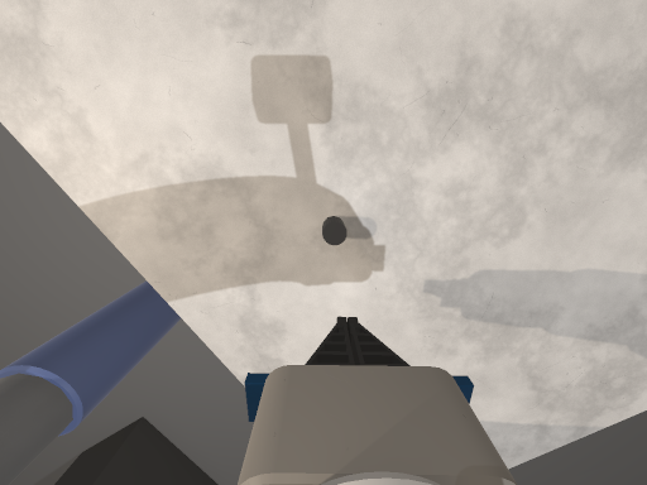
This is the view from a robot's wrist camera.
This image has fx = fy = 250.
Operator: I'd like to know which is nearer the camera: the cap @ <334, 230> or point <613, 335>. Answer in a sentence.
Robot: Out of the cap @ <334, 230> and point <613, 335>, closest to the camera is the cap @ <334, 230>.
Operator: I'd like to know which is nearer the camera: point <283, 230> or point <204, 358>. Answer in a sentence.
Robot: Out of point <283, 230> and point <204, 358>, closest to the camera is point <283, 230>.
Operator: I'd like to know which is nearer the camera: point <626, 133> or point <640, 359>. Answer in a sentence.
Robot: Out of point <626, 133> and point <640, 359>, closest to the camera is point <626, 133>.
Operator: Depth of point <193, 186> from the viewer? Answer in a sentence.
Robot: Point <193, 186> appears at a camera distance of 8.2 inches.
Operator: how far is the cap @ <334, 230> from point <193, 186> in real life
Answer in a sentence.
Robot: The real-world distance between point <193, 186> and the cap @ <334, 230> is approximately 4.9 inches.
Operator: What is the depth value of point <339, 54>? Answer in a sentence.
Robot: Point <339, 54> appears at a camera distance of 7.2 inches.
